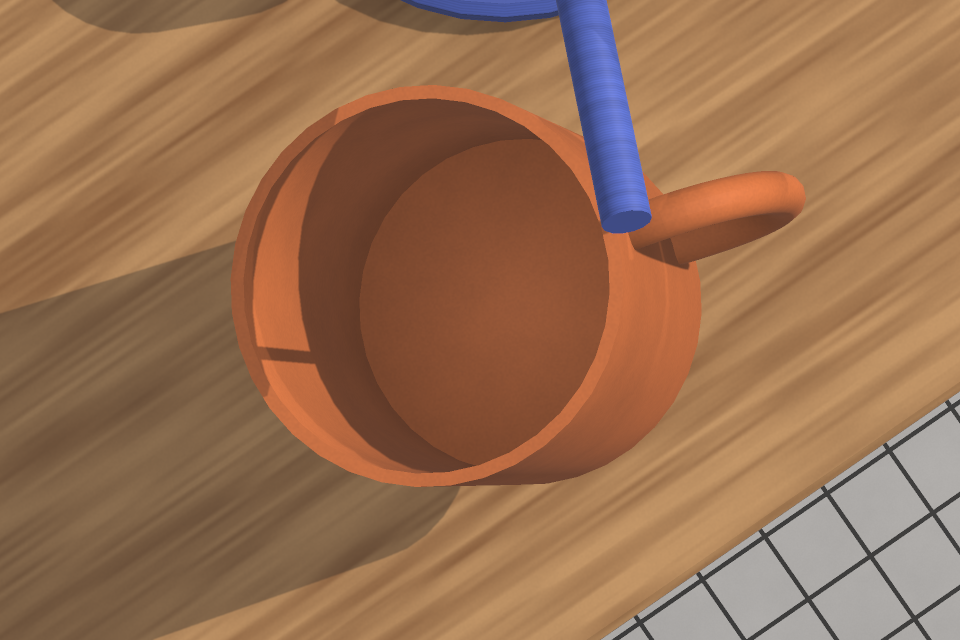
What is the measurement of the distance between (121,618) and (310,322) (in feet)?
0.435

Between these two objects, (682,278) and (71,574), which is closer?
(682,278)

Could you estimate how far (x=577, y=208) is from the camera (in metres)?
0.976

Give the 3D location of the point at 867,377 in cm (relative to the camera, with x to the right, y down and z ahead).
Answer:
(10.2, 1.5, 103.3)

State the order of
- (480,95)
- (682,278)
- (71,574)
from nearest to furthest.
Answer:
1. (480,95)
2. (682,278)
3. (71,574)

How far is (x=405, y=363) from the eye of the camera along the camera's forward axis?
0.984m

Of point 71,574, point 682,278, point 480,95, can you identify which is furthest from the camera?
point 71,574

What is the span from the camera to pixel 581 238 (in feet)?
3.202

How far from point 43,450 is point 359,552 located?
88 millimetres

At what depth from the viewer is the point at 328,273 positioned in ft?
3.128

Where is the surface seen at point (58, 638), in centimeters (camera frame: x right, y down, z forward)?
(-11.1, 8.4, 103.0)

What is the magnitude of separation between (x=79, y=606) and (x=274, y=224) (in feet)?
0.577

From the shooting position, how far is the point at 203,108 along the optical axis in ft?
3.421

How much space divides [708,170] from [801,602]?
0.945 metres

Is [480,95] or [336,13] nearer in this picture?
[480,95]

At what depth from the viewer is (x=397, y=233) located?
986 mm

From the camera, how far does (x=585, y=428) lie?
34.98 inches

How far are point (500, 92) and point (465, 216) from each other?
69mm

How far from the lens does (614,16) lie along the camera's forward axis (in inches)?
41.07

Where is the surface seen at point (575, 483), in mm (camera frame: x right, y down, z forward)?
(25, 43, 1031)

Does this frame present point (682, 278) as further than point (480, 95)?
Yes

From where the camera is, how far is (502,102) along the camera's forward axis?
2.852 ft

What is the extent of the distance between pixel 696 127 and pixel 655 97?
0.044 ft
